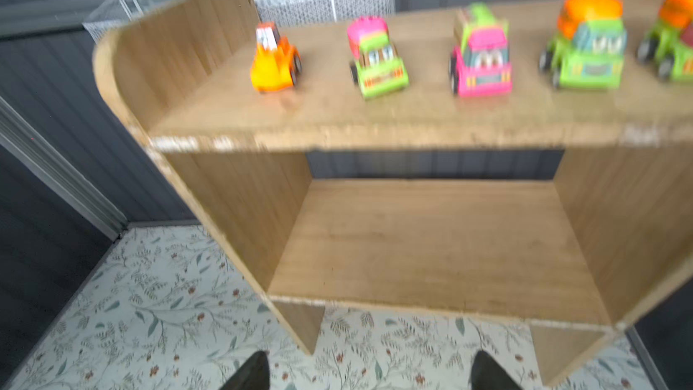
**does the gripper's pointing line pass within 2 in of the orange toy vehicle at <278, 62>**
No

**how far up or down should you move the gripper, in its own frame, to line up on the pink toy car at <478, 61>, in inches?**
Shift 3.3 in up.

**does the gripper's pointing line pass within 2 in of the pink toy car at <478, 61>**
No

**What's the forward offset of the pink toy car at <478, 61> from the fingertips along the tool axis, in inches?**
About 4.3 in.

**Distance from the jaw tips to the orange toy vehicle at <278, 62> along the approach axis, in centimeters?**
Estimated 15.9 cm.

